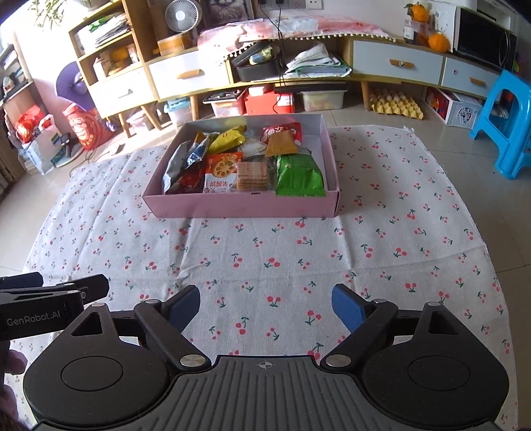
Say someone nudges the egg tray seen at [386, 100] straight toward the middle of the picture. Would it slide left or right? Left
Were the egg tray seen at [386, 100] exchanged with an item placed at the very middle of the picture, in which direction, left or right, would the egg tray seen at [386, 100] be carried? Left
